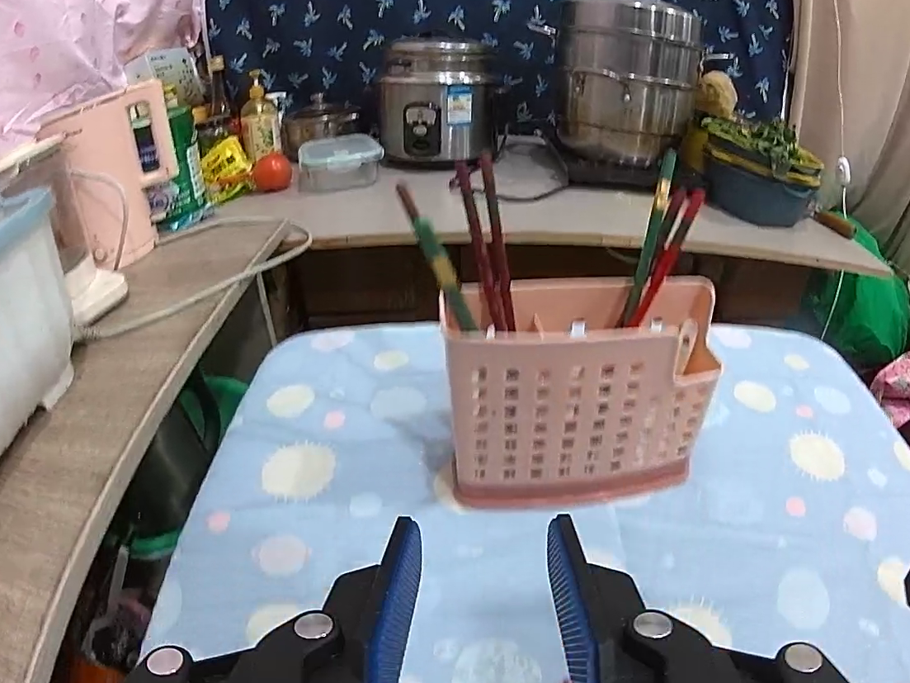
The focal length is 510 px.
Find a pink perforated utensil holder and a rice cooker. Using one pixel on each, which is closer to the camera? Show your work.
Pink perforated utensil holder: pixel (564, 406), depth ~ 30.7 cm
Rice cooker: pixel (436, 101), depth ~ 80.8 cm
Compare the depths: 30.7 < 80.8
Answer: pink perforated utensil holder
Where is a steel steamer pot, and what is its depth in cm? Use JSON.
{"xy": [626, 84], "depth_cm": 72.2}
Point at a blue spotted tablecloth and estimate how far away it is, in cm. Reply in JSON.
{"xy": [770, 522], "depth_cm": 33.8}
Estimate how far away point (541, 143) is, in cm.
113.6
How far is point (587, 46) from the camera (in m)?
0.713
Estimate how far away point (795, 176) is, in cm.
69.1
